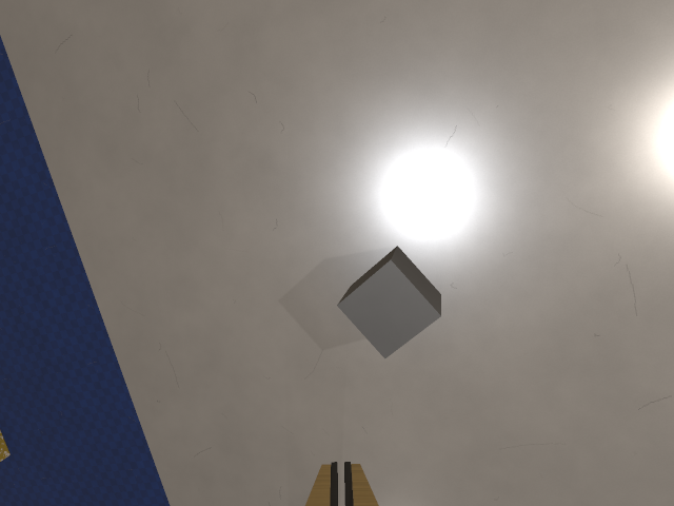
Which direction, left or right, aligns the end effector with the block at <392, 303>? The block at <392, 303>? right.
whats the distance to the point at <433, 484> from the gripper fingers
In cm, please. About 25.5cm straight-line.
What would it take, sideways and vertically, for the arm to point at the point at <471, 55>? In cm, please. 8.3cm to the right and 18.1cm up, then it's aligned.
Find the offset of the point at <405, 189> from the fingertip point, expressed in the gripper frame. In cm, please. That's 4.6cm to the right, 10.0cm up and 17.8cm forward.
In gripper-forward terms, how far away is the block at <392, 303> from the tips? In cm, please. About 14.5cm.
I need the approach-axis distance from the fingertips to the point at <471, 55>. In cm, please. Roughly 15.6cm ahead of the tips.
